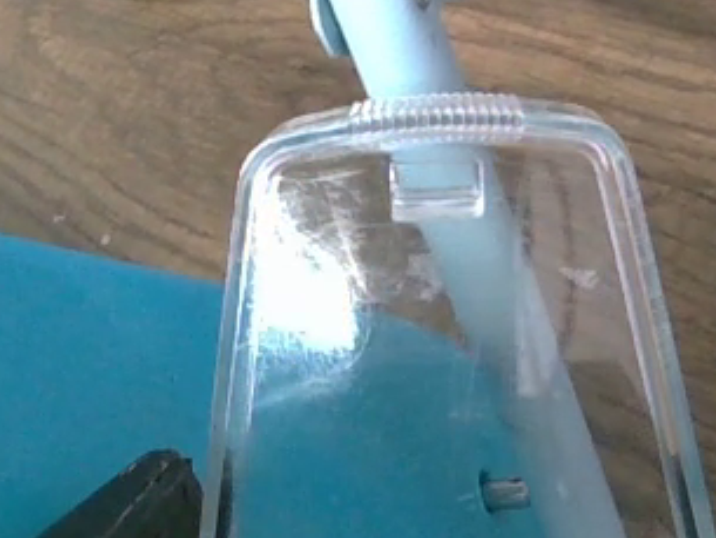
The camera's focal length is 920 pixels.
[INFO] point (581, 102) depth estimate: 0.260 m
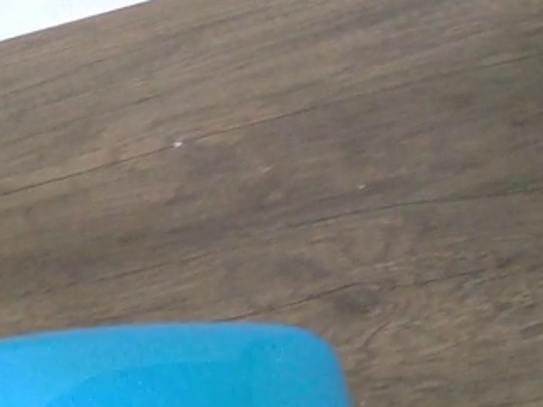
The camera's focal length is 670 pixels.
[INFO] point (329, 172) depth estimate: 0.350 m
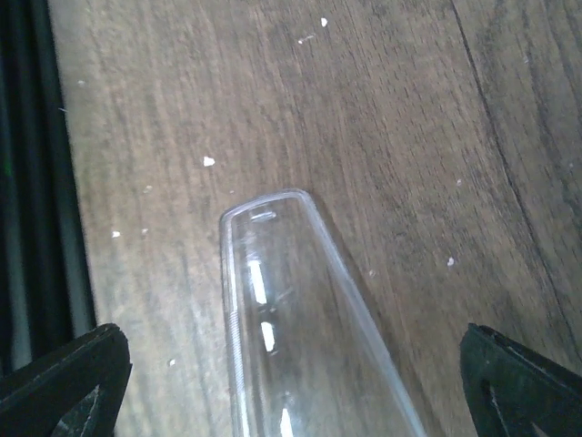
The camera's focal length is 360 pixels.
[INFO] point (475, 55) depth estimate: 0.140 m
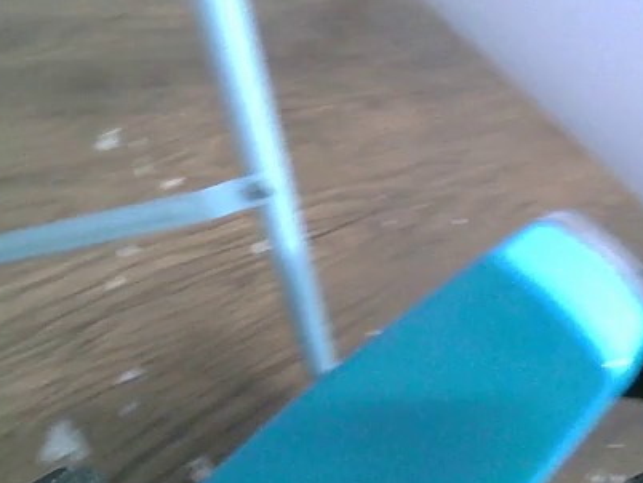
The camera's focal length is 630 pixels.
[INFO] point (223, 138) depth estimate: 0.440 m
